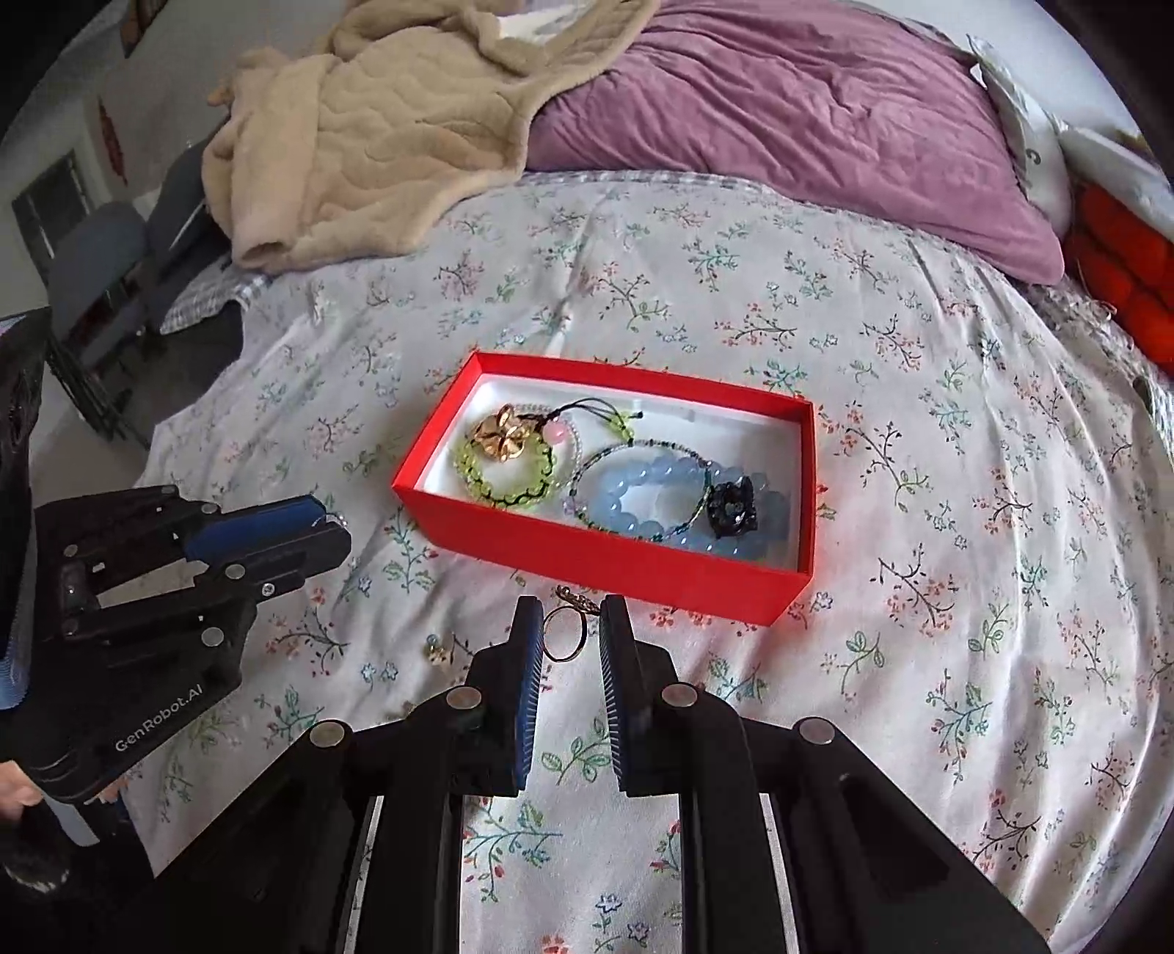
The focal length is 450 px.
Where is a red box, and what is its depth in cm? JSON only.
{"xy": [743, 591], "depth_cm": 16.8}
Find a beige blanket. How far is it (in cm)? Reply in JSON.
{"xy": [344, 150], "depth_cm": 51.0}
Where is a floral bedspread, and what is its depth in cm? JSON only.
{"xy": [943, 548], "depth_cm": 18.8}
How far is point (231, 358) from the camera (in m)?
0.527
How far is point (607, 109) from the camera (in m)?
0.443
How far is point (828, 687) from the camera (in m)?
0.163
